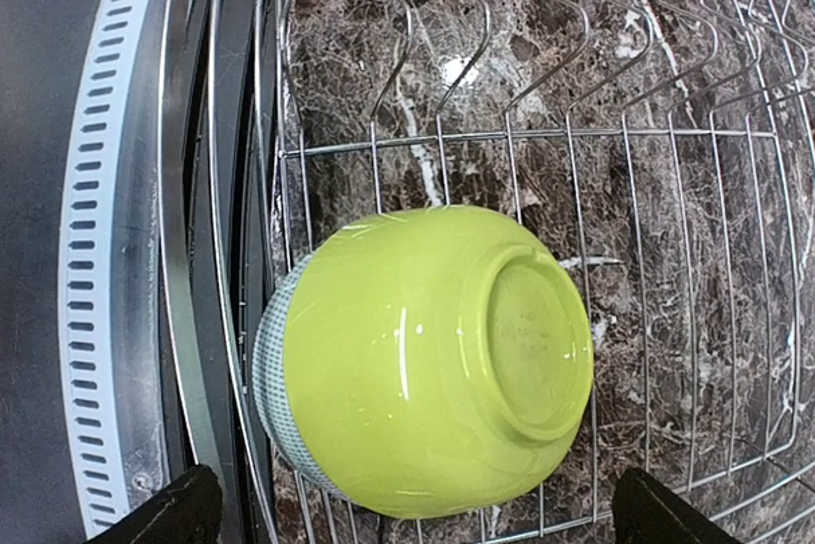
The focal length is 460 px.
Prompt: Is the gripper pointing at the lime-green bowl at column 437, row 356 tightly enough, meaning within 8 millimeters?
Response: no

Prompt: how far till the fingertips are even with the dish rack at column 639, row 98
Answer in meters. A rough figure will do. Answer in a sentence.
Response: The gripper's remaining advance to be level with the dish rack at column 639, row 98 is 0.19 meters.

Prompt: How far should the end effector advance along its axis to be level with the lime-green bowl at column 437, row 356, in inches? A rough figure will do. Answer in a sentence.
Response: The forward distance from the fingertips along the approach axis to the lime-green bowl at column 437, row 356 is 1 inch.

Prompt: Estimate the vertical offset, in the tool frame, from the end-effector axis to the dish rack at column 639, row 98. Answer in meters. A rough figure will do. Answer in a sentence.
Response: The TCP, moving up or down in the gripper's own frame to center on the dish rack at column 639, row 98, needs to go 0.07 meters up.

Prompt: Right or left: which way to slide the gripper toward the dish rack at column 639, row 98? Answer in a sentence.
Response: Horizontally, the dish rack at column 639, row 98 is offset from the gripper to the right.

